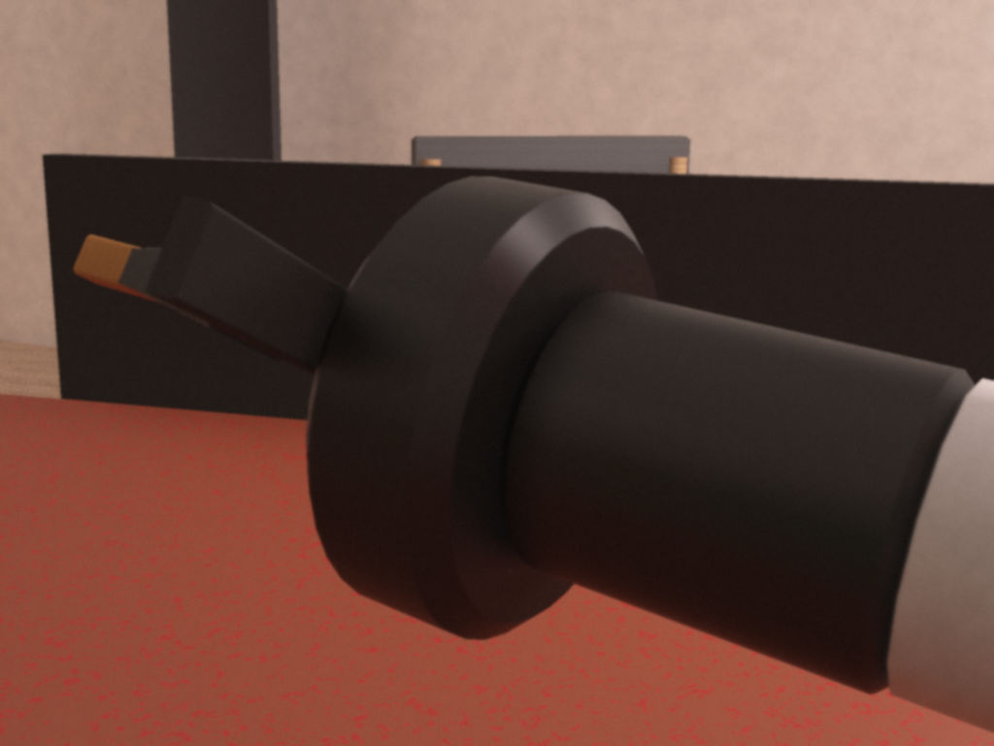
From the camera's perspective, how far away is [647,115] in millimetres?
3101

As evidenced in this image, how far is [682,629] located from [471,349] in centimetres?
39.6

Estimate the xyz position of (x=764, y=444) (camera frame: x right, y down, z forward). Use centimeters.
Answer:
(3.6, 1.0, 15.5)

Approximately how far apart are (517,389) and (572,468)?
1.7cm

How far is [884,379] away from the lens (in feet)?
0.515

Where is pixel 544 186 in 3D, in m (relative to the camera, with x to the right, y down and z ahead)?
(0.008, -0.031, 0.193)

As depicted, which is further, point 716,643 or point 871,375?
point 716,643

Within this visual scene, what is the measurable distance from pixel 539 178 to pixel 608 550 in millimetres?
738

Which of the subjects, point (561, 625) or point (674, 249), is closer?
point (561, 625)

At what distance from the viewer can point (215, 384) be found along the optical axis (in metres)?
0.994

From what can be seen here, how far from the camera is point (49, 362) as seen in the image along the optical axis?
12.734 feet

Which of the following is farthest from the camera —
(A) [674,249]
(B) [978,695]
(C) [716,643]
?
(A) [674,249]

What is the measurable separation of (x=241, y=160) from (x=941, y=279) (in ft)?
1.797

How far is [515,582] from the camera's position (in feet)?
0.631

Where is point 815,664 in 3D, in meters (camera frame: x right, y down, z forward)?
(0.044, 0.040, 0.160)

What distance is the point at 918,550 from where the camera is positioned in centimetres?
14.4

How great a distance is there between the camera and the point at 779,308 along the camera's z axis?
0.864 meters

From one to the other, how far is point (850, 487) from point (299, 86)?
352.4 centimetres

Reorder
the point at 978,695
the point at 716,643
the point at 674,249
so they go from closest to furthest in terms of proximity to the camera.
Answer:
the point at 978,695 < the point at 716,643 < the point at 674,249

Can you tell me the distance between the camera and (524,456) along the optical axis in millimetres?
172

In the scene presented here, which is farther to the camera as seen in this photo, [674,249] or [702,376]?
[674,249]

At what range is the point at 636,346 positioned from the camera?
0.171 metres

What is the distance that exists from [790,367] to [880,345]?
0.731 metres
